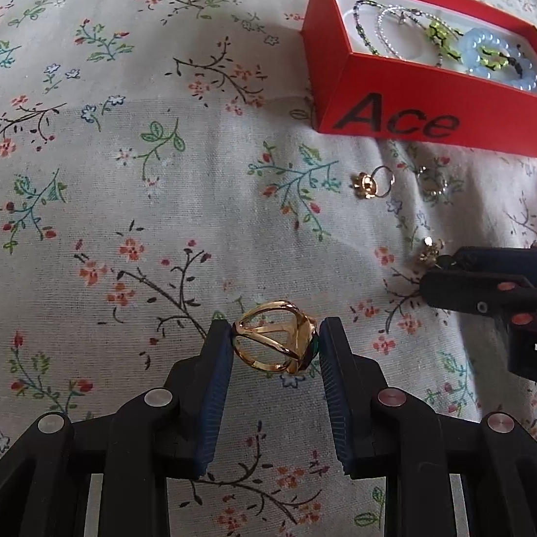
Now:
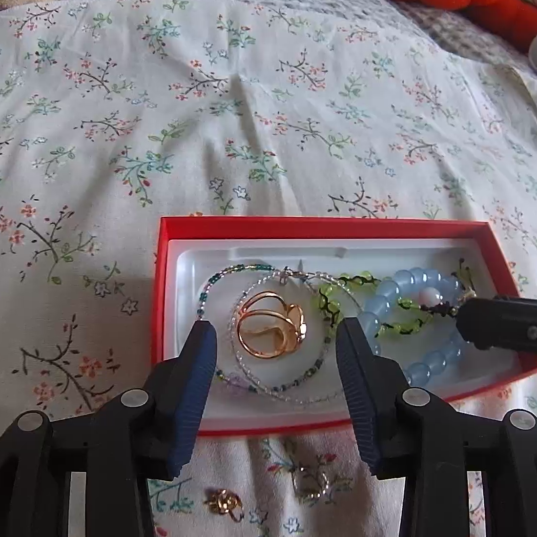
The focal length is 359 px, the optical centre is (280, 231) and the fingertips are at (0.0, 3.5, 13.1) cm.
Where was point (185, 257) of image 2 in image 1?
out of view
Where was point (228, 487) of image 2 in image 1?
[367, 174]
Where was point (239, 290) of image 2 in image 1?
[376, 15]
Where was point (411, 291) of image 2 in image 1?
[490, 45]
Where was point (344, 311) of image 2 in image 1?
[449, 40]
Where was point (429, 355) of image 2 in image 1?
[510, 80]
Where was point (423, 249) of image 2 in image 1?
[492, 28]
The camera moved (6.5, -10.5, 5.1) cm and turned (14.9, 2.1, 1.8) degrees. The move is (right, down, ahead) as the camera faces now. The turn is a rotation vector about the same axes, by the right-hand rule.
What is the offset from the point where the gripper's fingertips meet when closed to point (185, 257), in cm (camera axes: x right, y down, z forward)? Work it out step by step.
Same point in image 1: out of view, so can't triangulate
Depth ≈ 15.9 cm
Right of the camera = (x - centre x) * depth / focal length = (185 - 280) * 15.9 / 359 = -4.2 cm
Down from the camera = (y - centre y) * depth / focal length = (257 - 231) * 15.9 / 359 = 1.2 cm
From the fingertips = (right, down, depth) - fingertips = (-4.2, 1.2, 15.9) - (0.0, 3.5, 13.1) = (-4.2, -2.3, 2.8) cm
Would closing now pinch that exact spot? no
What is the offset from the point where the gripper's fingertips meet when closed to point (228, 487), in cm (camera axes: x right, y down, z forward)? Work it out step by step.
Same point in image 1: (367, 174)
Lens distortion: too large to triangulate
Depth ≈ 13.8 cm
Right of the camera ≈ -2.5 cm
Down from the camera ≈ 12.2 cm
From the fingertips = (right, down, depth) - fingertips = (-2.5, 12.2, 13.8) - (0.0, 3.5, 13.1) = (-2.5, 8.7, 0.7) cm
Would closing now pinch that exact spot? no
